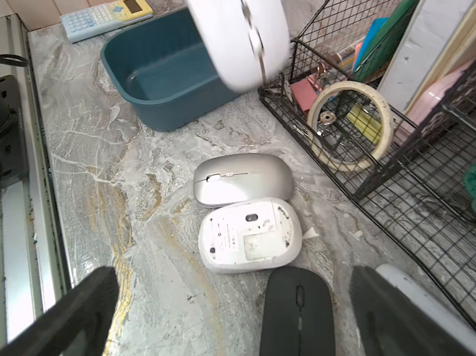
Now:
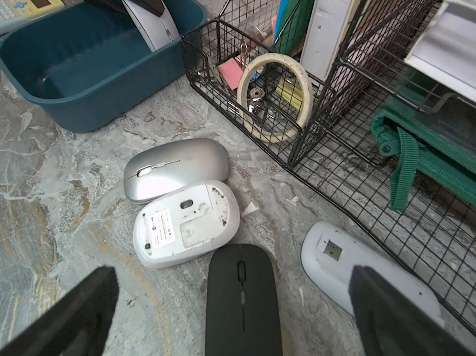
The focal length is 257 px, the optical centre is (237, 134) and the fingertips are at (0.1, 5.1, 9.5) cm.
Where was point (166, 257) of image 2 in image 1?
[228, 264]
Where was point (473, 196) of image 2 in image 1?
out of view
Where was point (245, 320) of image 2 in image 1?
[301, 346]
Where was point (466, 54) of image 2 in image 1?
out of view
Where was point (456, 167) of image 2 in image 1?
out of view
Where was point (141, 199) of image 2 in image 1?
[208, 204]
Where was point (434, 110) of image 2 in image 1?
out of view
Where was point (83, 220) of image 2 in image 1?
[155, 212]
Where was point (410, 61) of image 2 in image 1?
out of view
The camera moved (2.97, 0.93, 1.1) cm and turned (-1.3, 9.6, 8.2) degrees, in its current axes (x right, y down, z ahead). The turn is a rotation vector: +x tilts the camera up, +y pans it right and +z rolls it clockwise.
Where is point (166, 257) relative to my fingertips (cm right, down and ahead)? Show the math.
Same point in image 1: (228, 264)
Lens distortion: small
Without the rotation = (228, 264) rotated by (1.3, -9.6, -8.2) degrees = (203, 262)
Disparity in x = 203 − 166 = 37 px
Pixels from centre = 203 − 237 = -34 px
Depth = (focal length × move right − pixels from centre × move ahead) / disparity = (257 × 2.97 − (-34) × 1.1) / 37 = (763.29 − (-37.4)) / 37 = 800.69 / 37 = 21.6 cm
Right of the camera ≈ -5.9 cm
Down from the camera ≈ 9.7 cm
From the fingertips = (right, down, depth) − fingertips = (-5.9, 9.7, 21.6) − (0.1, 5.1, 9.5) = (-6.0, 4.6, 12.1) cm
If I closed now, would that point be between the fingertips? no
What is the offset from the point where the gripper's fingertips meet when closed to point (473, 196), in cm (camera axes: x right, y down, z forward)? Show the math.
Same point in image 1: out of view, so can't triangulate
Depth ≈ 18.0 cm
Right of the camera ≈ 16.7 cm
Down from the camera ≈ 4.1 cm
From the fingertips = (right, down, depth) − fingertips = (16.7, 4.1, 18.0) − (0.1, 5.1, 9.5) = (16.6, -1.0, 8.5) cm
If I closed now, would that point be between the fingertips? no
